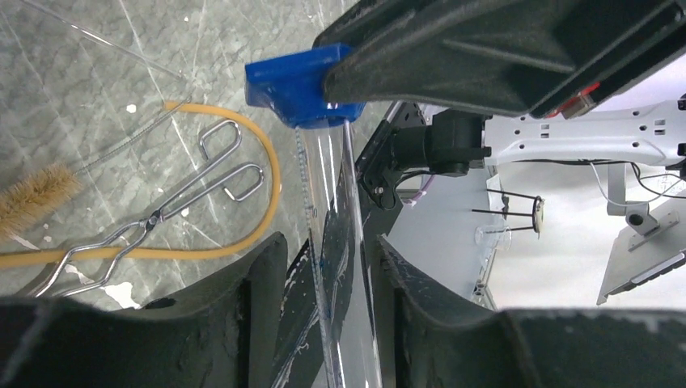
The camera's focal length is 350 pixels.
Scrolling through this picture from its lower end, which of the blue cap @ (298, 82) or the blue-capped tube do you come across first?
the blue-capped tube
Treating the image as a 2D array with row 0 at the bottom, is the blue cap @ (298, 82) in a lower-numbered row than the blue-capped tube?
no
